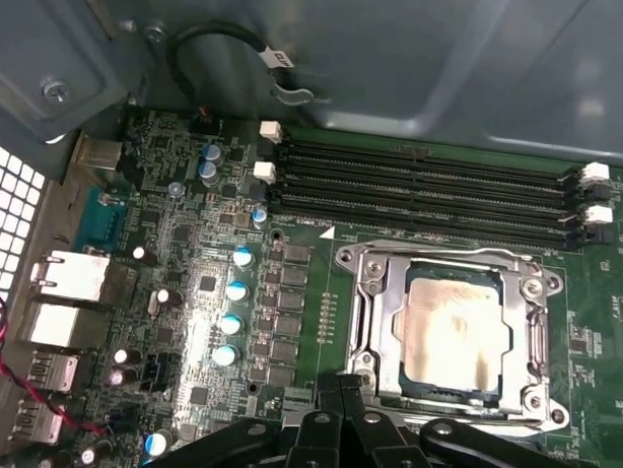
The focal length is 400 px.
pixel of the case wall: [417, 60]
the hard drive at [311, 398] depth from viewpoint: No hard drive visible
pixel of the silver cpu cover: [452, 265]
distance from camera to the spot at pixel [192, 125]: 19.7 cm
